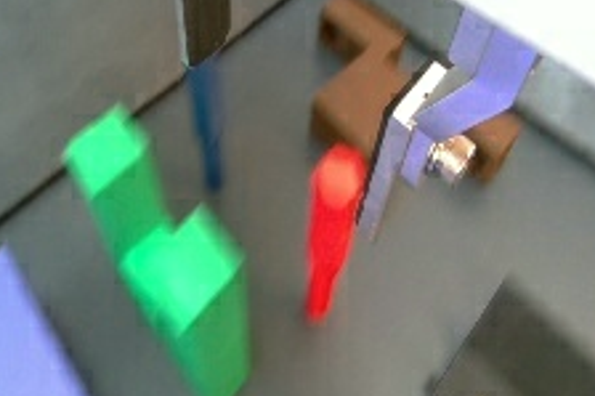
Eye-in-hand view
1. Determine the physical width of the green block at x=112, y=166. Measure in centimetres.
Around 3.6 cm
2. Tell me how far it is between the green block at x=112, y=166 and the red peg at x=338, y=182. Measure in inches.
Around 4.3 in
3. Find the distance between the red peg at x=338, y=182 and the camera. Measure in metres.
Around 0.194 m
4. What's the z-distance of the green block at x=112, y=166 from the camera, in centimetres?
Around 20.1 cm
